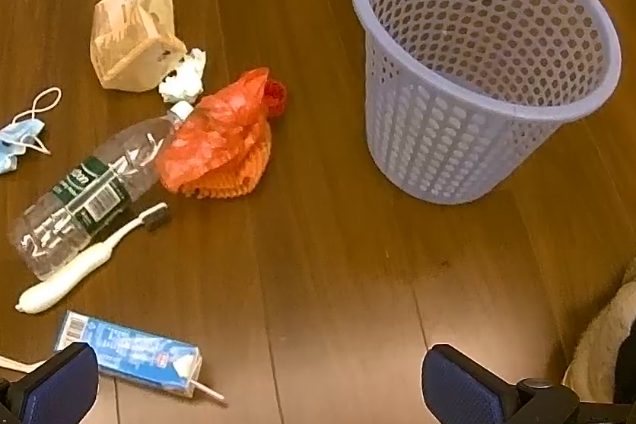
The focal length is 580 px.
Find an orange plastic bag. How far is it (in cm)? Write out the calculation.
Pixel: (216, 154)
Edges: (193, 111), (266, 165)
Span in pixels = √((266 − 193)² + (165 − 111)²) = 91 px
True span ≈ 9.1 cm
Depth = focal length × true span ÷ span in pixels = 580 × 9.1 ÷ 91 = 58.0 cm
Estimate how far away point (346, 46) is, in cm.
69.1
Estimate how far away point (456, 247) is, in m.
0.568
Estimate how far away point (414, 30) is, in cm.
59.2
